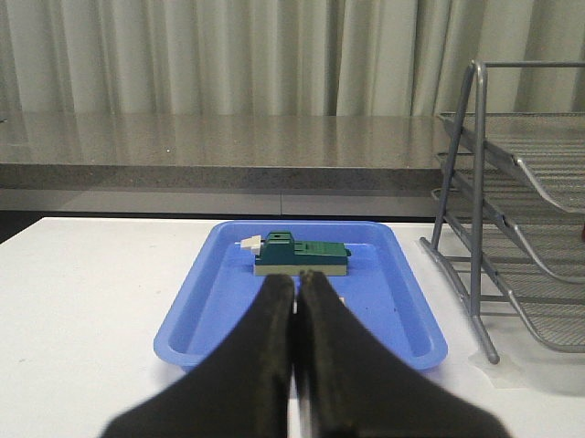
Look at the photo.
From the camera's point of view, is the spot at (151,257) more than 0.4m away?
a: No
b: Yes

b: Yes

Give the 3D distance separating the spot at (151,257) and the spot at (320,330).
a: 0.586m
b: 1.252m
c: 0.274m

a: 0.586m

Please report the distance between the lens and the spot at (320,330).
a: 0.087m
b: 0.154m

a: 0.087m

